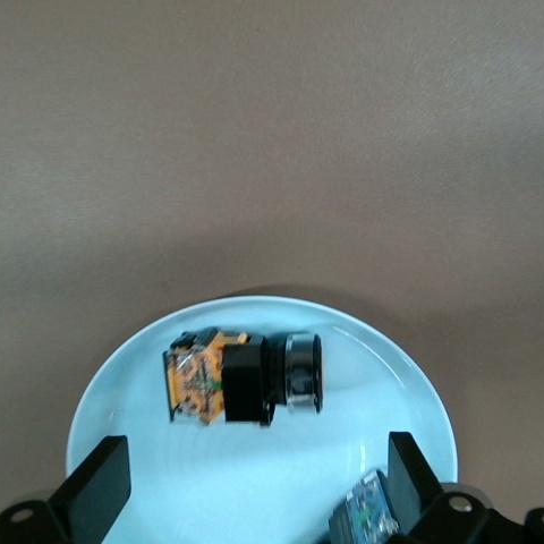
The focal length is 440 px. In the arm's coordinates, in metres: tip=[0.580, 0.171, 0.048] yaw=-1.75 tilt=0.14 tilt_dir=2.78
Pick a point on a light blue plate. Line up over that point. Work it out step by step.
Light blue plate: pixel (297, 486)
Where the gripper would land: (266, 411)
Error right in the image ≈ 0.012 m
Error up in the image ≈ -0.062 m
Image right, in the arm's axes = (cos(yaw), sin(yaw)) = (cos(-1.75), sin(-1.75)) = (-0.178, -0.984)
Image up, in the arm's axes = (-sin(yaw), cos(yaw)) = (0.984, -0.178)
Move = error right × image right + error up × image up = 0.012 × (-0.178, -0.984) + (-0.062) × (0.984, -0.178) = (-0.063, -0.001) m
Target = tip + move = (0.580, 0.171) + (-0.063, -0.001) = (0.517, 0.170) m
Length of the move = √((-0.063)² + (-0.001)²) = 0.063 m
Lined up already (within 0.02 m)? 0.063 ≥ 0.02, so no
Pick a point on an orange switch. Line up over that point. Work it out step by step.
Orange switch: pixel (241, 377)
Where the gripper would land: (266, 411)
Error right in the image ≈ -0.009 m
Error up in the image ≈ 0.015 m
Image right, in the arm's axes = (cos(yaw), sin(yaw)) = (cos(-1.75), sin(-1.75)) = (-0.178, -0.984)
Image up, in the arm's axes = (-sin(yaw), cos(yaw)) = (0.984, -0.178)
Move = error right × image right + error up × image up = -0.009 × (-0.178, -0.984) + 0.015 × (0.984, -0.178) = (0.016, 0.006) m
Target = tip + move = (0.580, 0.171) + (0.016, 0.006) = (0.596, 0.177) m
Length of the move = √(0.016² + 0.006²) = 0.017 m
Lined up already (within 0.02 m)? 0.017 < 0.02, so yes
